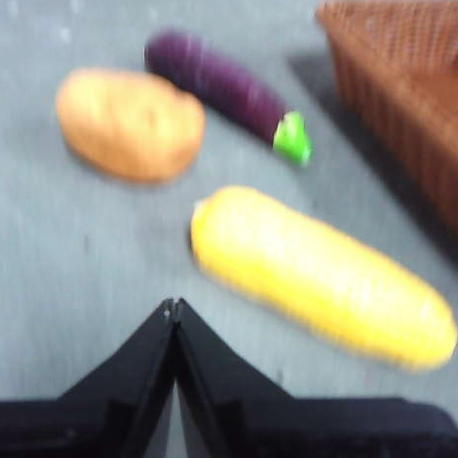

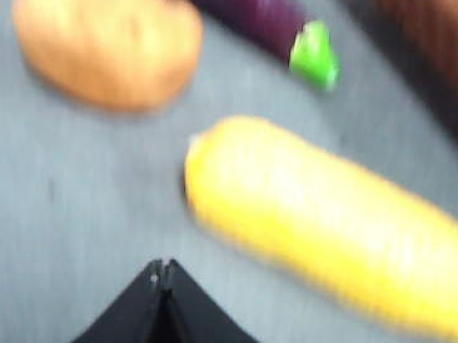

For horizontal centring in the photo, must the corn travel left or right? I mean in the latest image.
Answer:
Left
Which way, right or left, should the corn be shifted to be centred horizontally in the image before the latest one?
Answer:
Left
